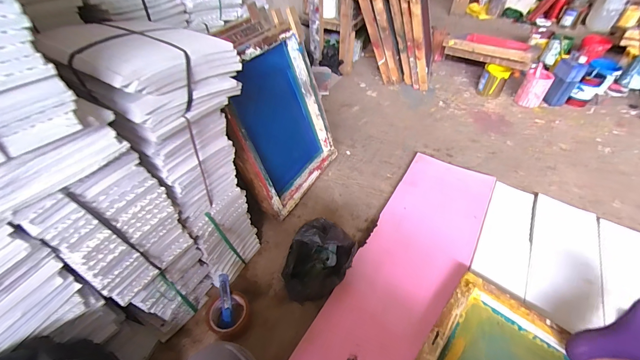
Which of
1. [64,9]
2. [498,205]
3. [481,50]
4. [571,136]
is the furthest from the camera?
[481,50]

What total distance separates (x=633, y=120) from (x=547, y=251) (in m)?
0.859

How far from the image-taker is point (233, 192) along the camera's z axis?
673 mm

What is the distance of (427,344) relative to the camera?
0.602 meters

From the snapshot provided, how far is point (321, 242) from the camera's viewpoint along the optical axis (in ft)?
2.183

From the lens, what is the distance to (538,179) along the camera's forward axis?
97.6 centimetres

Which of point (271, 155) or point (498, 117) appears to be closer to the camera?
point (271, 155)

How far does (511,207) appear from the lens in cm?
88.2

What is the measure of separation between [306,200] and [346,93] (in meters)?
0.661

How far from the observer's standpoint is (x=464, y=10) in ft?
6.129

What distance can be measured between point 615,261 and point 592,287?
0.122 m

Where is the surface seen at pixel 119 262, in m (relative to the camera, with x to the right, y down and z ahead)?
(-0.320, 0.132, 0.465)

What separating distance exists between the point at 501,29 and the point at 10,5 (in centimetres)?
222.5

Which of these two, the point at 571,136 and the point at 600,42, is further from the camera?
the point at 600,42

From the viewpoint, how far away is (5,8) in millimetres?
261

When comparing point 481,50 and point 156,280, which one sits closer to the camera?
point 156,280

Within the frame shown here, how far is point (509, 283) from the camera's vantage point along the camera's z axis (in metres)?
0.723

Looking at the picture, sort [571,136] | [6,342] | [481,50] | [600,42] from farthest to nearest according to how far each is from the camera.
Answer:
1. [600,42]
2. [481,50]
3. [571,136]
4. [6,342]

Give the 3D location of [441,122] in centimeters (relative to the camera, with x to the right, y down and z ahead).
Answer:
(49.4, -23.3, 118.2)

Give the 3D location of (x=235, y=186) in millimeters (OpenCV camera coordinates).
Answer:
(-196, 16, 675)

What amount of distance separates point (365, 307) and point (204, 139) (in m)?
0.516

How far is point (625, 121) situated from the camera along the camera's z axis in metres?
1.162

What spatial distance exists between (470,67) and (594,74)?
478mm
